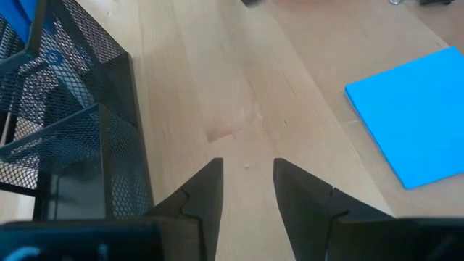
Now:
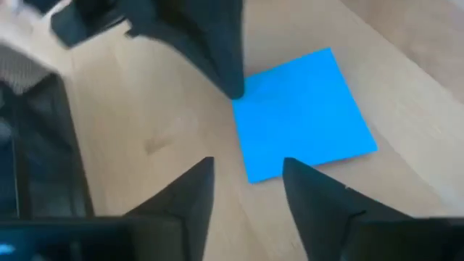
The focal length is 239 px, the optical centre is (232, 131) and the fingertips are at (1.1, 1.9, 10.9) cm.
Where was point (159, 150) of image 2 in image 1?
[221, 139]
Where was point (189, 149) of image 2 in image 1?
[252, 143]
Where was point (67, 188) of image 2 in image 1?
[130, 164]
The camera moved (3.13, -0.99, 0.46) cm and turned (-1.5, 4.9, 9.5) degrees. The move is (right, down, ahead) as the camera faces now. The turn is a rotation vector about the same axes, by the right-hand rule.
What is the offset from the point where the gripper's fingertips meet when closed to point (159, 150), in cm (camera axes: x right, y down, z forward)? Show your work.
Match in image 1: (221, 139)
Lens distortion: small
With the camera's turn undone = (221, 139) rotated by (1.5, -4.9, -9.5) degrees = (201, 136)
Disparity in x = 201 - 159 = 42 px
Pixels from centre = 201 - 232 = -31 px
Depth = (focal length * move right - pixels from centre * move ahead) / disparity = (239 * 3.13 - (-31) * 0.46) / 42 = (748.07 - (-14.26)) / 42 = 762.33 / 42 = 18.2 cm
Right of the camera = (x - centre x) * depth / focal length = (159 - 232) * 18.2 / 239 = -5.6 cm
Down from the camera = (y - centre y) * depth / focal length = (150 - 131) * 18.2 / 239 = 1.4 cm
From the fingertips = (right, down, depth) - fingertips = (-5.6, 1.4, 18.2) - (1.1, 1.9, 10.9) = (-6.7, -0.5, 7.3) cm
If I closed now, would that point be between the fingertips? no
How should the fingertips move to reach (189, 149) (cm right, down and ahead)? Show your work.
Match in image 1: (252, 143)
Lens distortion: small
With the camera's turn undone = (252, 143) rotated by (1.5, -4.9, -9.5) degrees = (233, 135)
Disparity in x = 233 - 189 = 44 px
Pixels from centre = 233 - 232 = 1 px
Depth = (focal length * move right - pixels from centre * move ahead) / disparity = (239 * 3.13 - 1 * 0.46) / 44 = (748.07 - 0.46) / 44 = 747.61 / 44 = 17.0 cm
Right of the camera = (x - centre x) * depth / focal length = (189 - 232) * 17.0 / 239 = -3.1 cm
Down from the camera = (y - centre y) * depth / focal length = (149 - 131) * 17.0 / 239 = 1.3 cm
From the fingertips = (right, down, depth) - fingertips = (-3.1, 1.3, 17.0) - (1.1, 1.9, 10.9) = (-4.2, -0.6, 6.1) cm
If I closed now, would that point be between the fingertips? no
